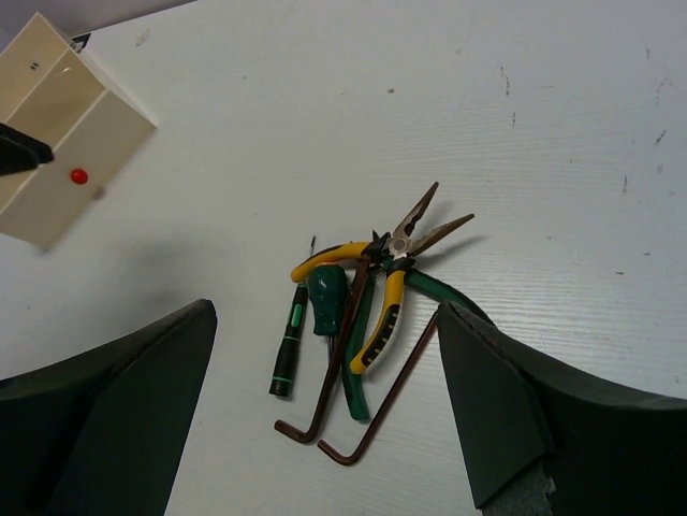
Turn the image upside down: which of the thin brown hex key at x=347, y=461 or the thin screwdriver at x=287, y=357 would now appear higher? The thin brown hex key
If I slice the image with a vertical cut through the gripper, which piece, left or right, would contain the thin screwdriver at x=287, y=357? Left
